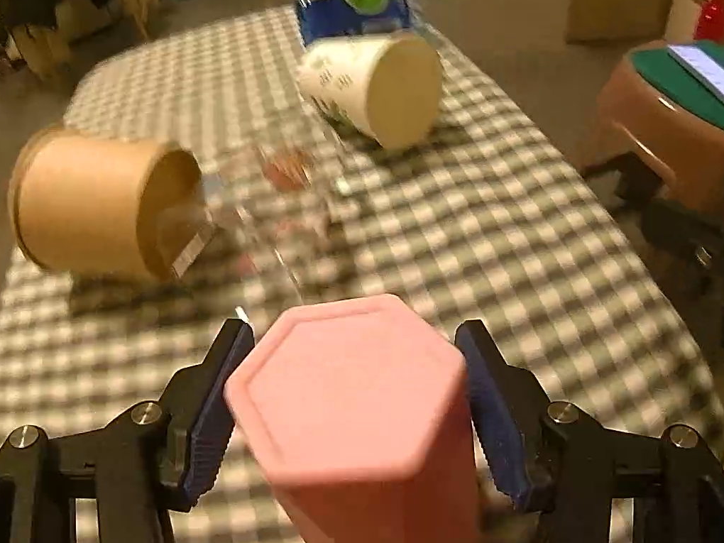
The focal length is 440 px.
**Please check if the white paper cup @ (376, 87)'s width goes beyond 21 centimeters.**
no

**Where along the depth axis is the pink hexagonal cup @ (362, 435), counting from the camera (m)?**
about 0.073 meters

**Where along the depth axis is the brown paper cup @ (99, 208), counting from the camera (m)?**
about 0.181 meters

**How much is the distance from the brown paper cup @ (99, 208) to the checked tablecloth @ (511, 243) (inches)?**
about 8.1 inches

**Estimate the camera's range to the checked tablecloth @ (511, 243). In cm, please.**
about 21.9 centimeters

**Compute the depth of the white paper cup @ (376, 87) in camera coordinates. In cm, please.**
about 23.8 centimeters

